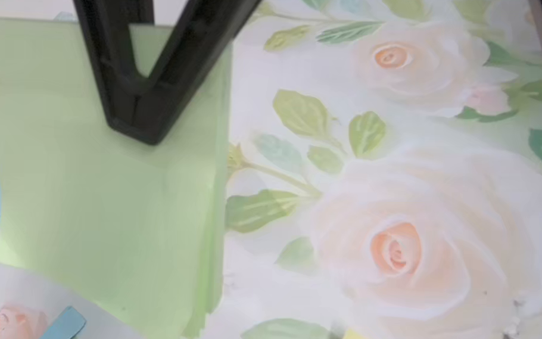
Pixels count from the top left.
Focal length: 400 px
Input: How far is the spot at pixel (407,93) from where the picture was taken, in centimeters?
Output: 31.9 centimeters.
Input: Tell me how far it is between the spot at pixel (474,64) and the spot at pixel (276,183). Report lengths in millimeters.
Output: 161 millimeters.
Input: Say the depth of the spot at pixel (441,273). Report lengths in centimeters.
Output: 23.8 centimeters.
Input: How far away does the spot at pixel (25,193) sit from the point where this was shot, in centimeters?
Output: 11.4 centimeters.
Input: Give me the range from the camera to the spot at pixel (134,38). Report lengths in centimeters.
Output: 8.9 centimeters.
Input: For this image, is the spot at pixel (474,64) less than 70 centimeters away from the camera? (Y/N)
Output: Y.
